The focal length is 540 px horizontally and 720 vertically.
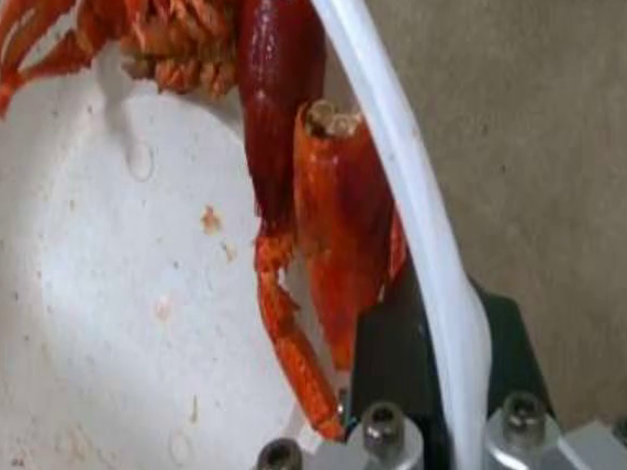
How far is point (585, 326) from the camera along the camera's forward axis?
2.155 feet

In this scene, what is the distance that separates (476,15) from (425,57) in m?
0.081

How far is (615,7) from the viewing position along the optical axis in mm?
621

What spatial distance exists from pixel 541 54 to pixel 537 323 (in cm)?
26.7

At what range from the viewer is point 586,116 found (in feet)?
2.113

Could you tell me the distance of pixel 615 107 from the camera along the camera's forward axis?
2.057 feet

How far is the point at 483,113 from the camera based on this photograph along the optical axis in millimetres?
710

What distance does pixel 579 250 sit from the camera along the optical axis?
0.656 meters

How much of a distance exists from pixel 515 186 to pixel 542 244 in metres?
0.069

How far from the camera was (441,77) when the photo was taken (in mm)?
734

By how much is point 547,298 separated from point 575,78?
217 millimetres

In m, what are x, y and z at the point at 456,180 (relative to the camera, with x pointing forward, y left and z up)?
(0.733, -0.201, 0.057)

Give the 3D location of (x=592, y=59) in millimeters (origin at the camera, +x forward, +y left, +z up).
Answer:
(638, -352, 166)

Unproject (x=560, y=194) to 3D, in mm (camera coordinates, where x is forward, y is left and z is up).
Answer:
(664, -322, 39)

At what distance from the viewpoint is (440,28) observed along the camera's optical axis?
0.731m

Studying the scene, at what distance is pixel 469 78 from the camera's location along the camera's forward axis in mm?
716
